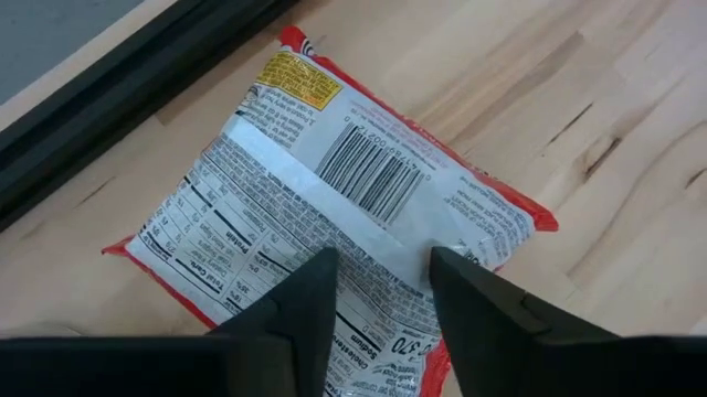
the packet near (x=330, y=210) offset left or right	Left: 0.7 inches
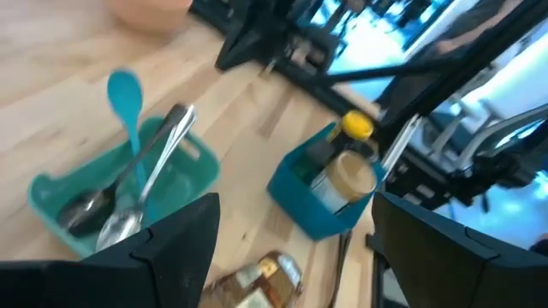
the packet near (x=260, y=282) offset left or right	Left: 1.1 inches
